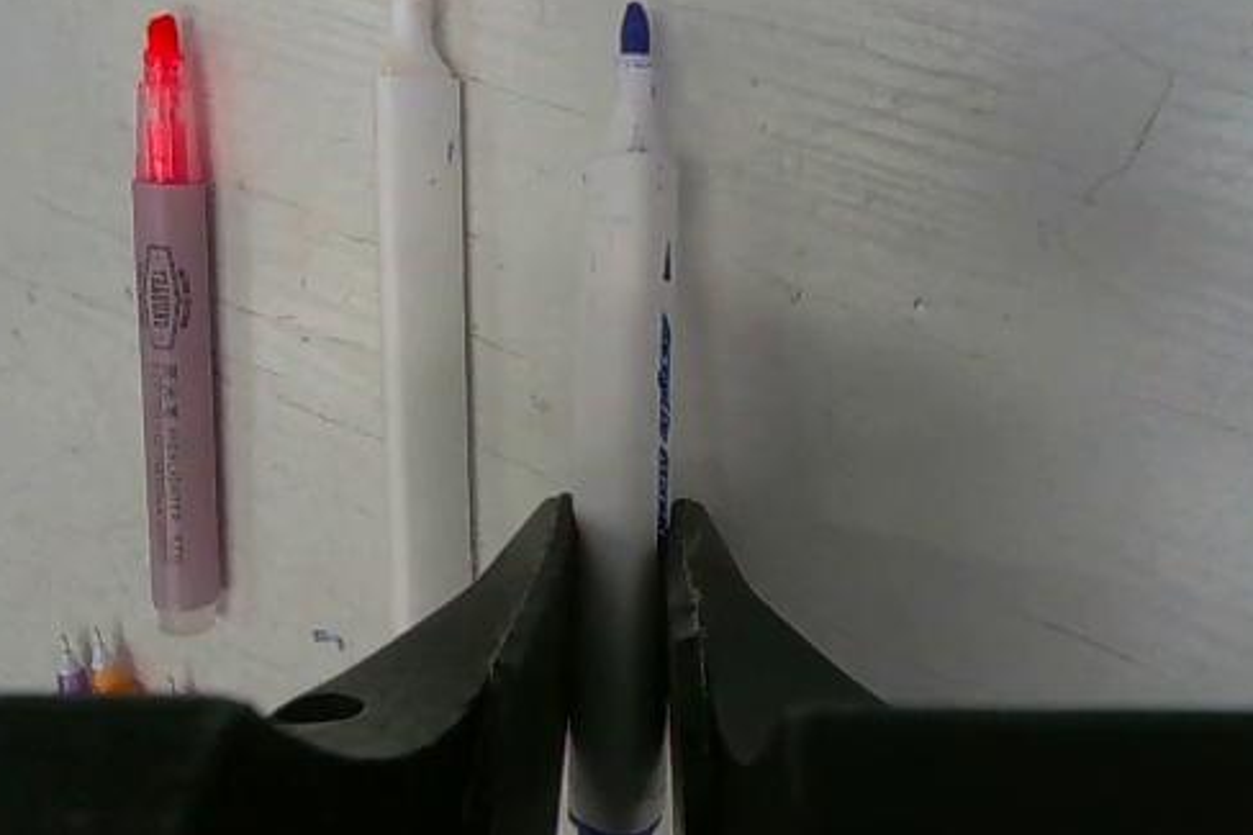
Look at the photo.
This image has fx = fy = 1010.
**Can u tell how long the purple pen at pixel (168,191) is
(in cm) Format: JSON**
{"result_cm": 11.1}

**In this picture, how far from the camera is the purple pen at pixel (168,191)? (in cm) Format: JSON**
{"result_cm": 15.9}

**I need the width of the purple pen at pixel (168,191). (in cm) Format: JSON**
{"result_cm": 1.1}

